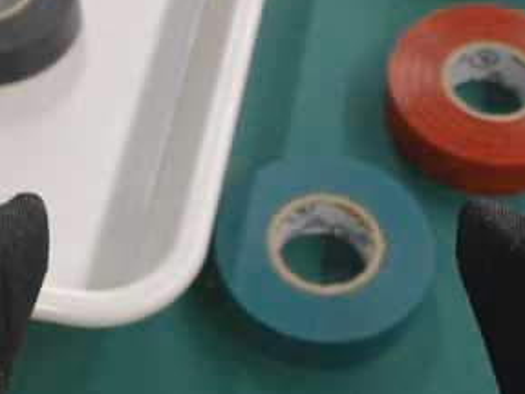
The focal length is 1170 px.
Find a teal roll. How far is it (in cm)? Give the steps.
Pixel: (337, 312)
Edges: (216, 262), (434, 262)
Apparent size = 434 - 216 = 218 px
Physical size ≈ 6.8 cm
Depth = focal length · physical size / apparent size = 1170 · 6.8 / 218 = 36.5 cm
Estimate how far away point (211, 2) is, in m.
0.440
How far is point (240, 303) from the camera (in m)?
0.354
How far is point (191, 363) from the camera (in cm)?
36.2
